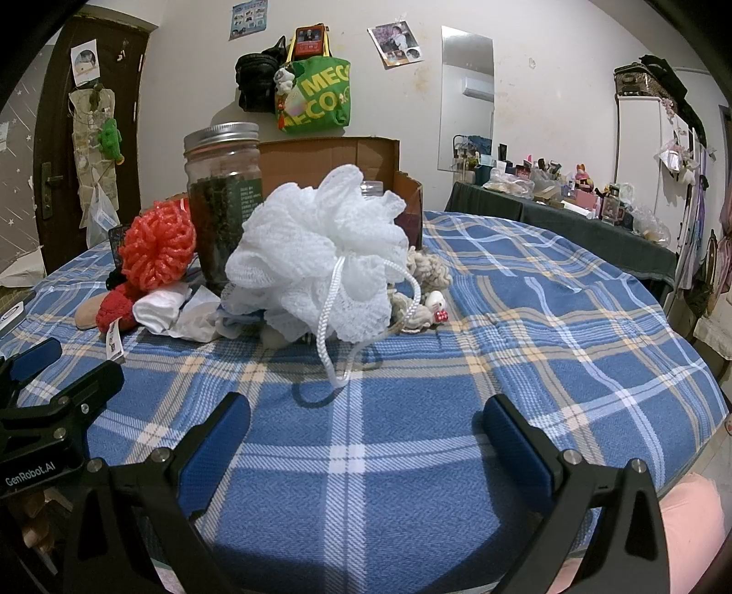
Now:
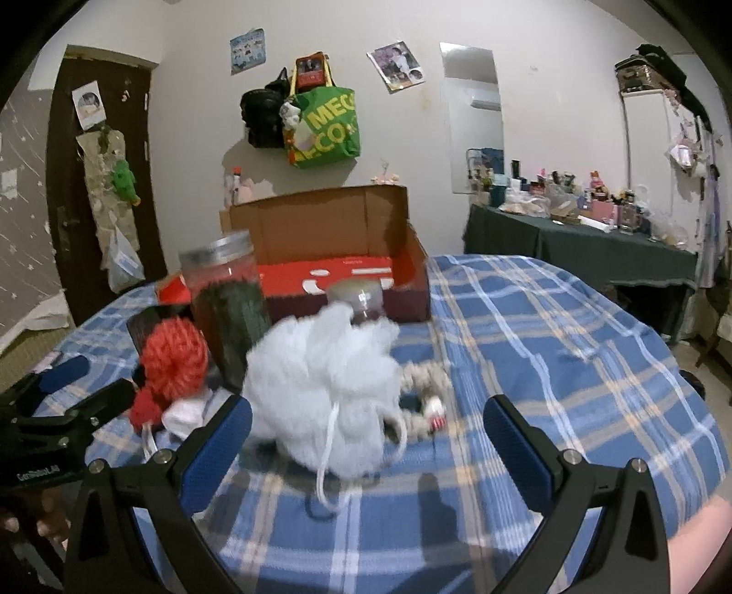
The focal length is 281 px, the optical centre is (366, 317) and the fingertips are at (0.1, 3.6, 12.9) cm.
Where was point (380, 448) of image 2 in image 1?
[387, 315]
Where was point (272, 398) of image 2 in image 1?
[274, 237]
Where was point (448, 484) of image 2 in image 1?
[459, 371]
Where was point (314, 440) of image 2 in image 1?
[316, 286]
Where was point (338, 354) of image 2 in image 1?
[348, 205]
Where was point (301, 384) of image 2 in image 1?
[308, 224]
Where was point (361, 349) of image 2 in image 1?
[370, 209]
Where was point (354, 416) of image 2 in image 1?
[361, 271]
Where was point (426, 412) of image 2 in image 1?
[427, 304]
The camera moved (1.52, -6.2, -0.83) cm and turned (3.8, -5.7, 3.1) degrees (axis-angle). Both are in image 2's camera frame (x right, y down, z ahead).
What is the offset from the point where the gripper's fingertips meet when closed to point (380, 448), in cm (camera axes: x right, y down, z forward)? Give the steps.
In image 1: (387, 315)
Lens distortion: too large to triangulate
Depth ≈ 13.4 cm
Right of the camera ≈ 0.7 cm
Down from the camera ≈ 6.8 cm
Offset = (right, down, depth) − fingertips = (0.7, 6.8, 13.4) − (0.1, 3.6, 12.9) = (0.6, 3.2, 0.5) cm
Between the fingers? no
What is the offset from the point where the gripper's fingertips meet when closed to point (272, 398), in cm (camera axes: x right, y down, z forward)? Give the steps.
In image 1: (274, 237)
Lens distortion: small
With the camera's turn undone = (274, 237) rotated by (-3.8, 5.7, -3.1) degrees = (302, 263)
Disparity in y = 263 − 398 = -135 px
Pixels from centre = 263 − 317 = -54 px
Depth = (focal length × move down − pixels from centre × move ahead) ÷ disparity = (281 × (-6.2) − (-54) × (-0.83)) ÷ (-135) = (-1742.2 − 44.82) ÷ (-135) = -1787.02 ÷ (-135) = 13.2 cm
Right of the camera ≈ -4.7 cm
Down from the camera ≈ 4.1 cm
Offset = (right, down, depth) − fingertips = (-4.7, 4.1, 13.2) − (0.1, 3.6, 12.9) = (-4.8, 0.5, 0.3) cm
Between the fingers? maybe
